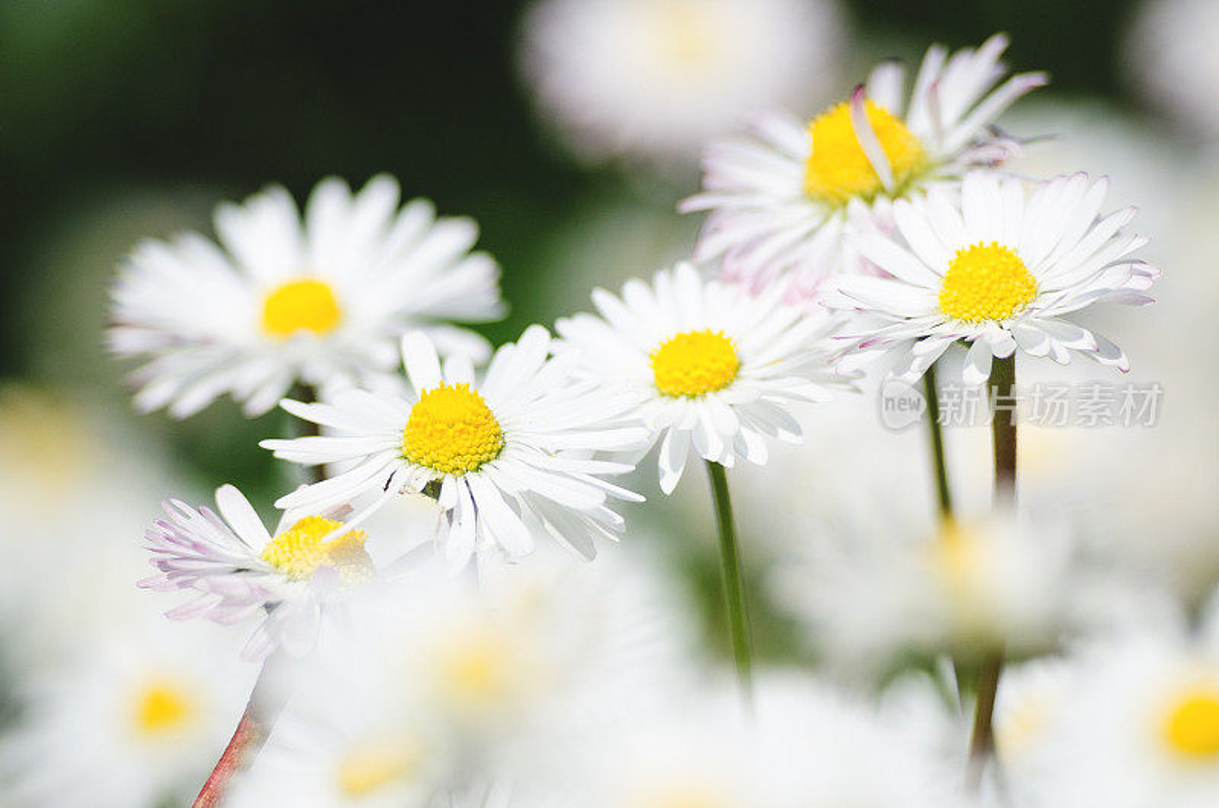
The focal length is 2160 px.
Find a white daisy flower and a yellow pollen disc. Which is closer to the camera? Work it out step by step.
White daisy flower: pixel (299, 298), depth ≈ 15.3 cm
Yellow pollen disc: pixel (849, 157), depth ≈ 13.1 cm
Compare the depths: 13.1 < 15.3
Answer: yellow pollen disc
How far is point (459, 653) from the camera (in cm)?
10.5
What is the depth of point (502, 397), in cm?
12.1
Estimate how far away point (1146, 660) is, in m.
0.122
